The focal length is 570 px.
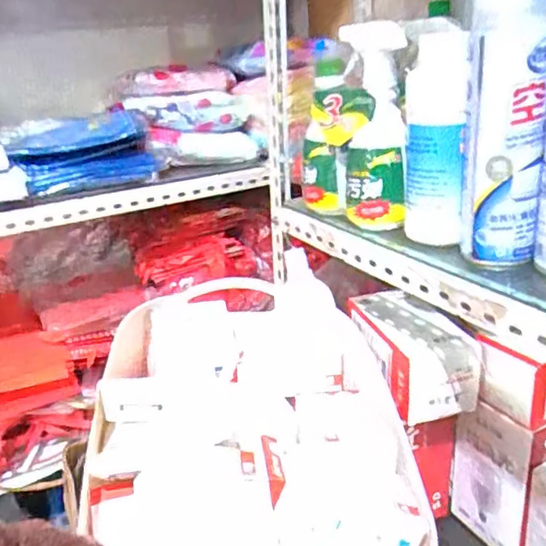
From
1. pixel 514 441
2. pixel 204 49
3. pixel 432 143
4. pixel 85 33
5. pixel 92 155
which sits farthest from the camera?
pixel 204 49

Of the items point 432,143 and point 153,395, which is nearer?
point 153,395

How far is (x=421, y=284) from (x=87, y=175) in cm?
54.0

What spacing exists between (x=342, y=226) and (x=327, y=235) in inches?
1.02

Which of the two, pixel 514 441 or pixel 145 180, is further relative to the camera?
pixel 145 180

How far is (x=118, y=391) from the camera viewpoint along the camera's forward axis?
18.21 inches

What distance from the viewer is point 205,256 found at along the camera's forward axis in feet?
3.33

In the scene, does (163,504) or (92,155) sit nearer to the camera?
(163,504)

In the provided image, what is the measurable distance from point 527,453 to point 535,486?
36 mm

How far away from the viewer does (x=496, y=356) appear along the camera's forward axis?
0.60m

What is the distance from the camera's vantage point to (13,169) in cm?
78.5

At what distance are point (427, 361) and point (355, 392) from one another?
0.08 meters

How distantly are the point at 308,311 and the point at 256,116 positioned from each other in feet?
1.67

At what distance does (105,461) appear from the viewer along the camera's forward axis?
0.45 meters

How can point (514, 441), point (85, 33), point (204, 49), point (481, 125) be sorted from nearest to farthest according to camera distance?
1. point (481, 125)
2. point (514, 441)
3. point (85, 33)
4. point (204, 49)

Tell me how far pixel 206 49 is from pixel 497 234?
91.8 centimetres

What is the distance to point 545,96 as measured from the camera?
0.45m

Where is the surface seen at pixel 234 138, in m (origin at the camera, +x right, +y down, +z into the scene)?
(-0.070, -0.246, 1.049)

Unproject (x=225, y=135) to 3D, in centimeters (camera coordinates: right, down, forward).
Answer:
(-8.6, -24.9, 103.6)

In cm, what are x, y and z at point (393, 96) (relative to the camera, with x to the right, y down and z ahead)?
(12.2, -17.9, 58.0)

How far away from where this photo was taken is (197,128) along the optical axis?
99.9cm

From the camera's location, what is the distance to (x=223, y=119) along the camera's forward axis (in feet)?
3.39

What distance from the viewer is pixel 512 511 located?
61.4 centimetres
